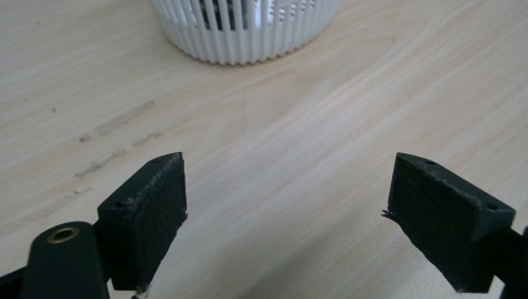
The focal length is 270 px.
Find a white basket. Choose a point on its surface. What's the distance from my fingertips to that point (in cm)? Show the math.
Where the fingertips would meet: at (288, 165), depth ≈ 11.2 cm
White basket: at (272, 26), depth ≈ 16.9 cm
Ahead = object depth − fingertip depth = 16.9 − 11.2 = 5.7 cm
Right of the fingertips ≈ -0.5 cm
Down from the fingertips ≈ -8.3 cm
Total distance = √(ahead² + right² + down²) = √(5.7² + (-0.5)² + (-8.3)²) = 10.1 cm
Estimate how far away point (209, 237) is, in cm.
13.5
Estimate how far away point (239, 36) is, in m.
0.17
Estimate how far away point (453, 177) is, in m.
0.08
